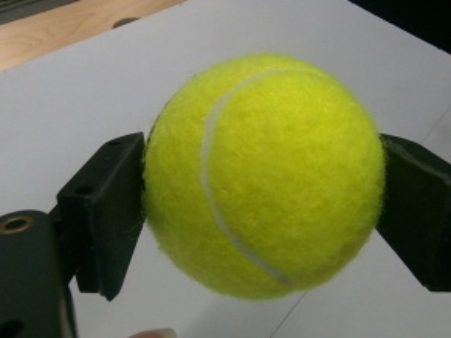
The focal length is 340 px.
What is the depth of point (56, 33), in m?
0.365
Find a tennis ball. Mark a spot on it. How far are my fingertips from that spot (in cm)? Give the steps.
Where the fingertips would meet: pixel (250, 171), depth ≈ 10.8 cm
Tennis ball: pixel (261, 197), depth ≈ 8.0 cm
Forward = object depth - fingertip depth = 8.0 - 10.8 = -2.8 cm
Right of the fingertips ≈ 0.1 cm
Down from the fingertips ≈ 0.7 cm
Straight-line distance = sqrt(forward^2 + right^2 + down^2) = sqrt((-2.8)^2 + 0.1^2 + 0.7^2) = 2.9 cm
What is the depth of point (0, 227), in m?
0.073
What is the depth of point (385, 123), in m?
0.316
